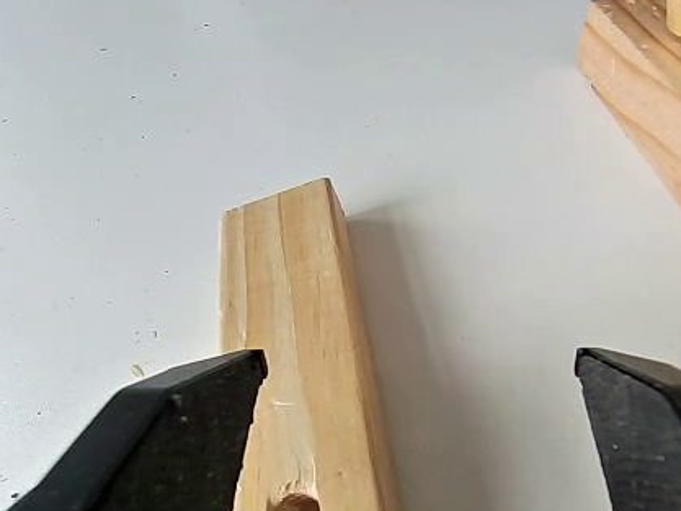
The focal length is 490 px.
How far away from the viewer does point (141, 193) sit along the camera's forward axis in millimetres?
214

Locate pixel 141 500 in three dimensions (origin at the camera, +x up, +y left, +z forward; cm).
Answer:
(-3.0, 2.4, 6.0)

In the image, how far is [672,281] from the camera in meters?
0.128

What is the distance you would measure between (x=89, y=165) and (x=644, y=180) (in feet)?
0.719

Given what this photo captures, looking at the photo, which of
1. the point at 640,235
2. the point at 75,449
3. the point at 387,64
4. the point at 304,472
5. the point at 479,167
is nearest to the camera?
the point at 75,449

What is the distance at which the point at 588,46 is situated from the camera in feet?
0.615

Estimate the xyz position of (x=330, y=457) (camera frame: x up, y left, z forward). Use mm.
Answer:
(-44, 2, 103)

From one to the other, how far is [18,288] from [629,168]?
8.47 inches

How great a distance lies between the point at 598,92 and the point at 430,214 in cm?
8.3

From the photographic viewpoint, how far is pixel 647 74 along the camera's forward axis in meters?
0.154

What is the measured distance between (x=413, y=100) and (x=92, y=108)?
0.518 ft

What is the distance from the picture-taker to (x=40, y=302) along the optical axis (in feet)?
0.607

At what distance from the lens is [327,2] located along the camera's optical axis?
29.0cm

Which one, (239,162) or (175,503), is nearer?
(175,503)

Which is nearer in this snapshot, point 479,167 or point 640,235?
point 640,235

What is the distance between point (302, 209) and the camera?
0.160 metres

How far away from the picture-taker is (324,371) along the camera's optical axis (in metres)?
0.119

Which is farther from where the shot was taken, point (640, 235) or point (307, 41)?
point (307, 41)

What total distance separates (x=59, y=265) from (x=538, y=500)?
18.0 centimetres

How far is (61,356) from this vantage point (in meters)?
0.166

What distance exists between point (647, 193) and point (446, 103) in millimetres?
88

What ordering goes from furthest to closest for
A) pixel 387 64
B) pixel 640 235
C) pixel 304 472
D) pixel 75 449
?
pixel 387 64 → pixel 640 235 → pixel 304 472 → pixel 75 449

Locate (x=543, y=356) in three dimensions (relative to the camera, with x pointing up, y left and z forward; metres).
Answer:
(-0.026, -0.054, 0.124)
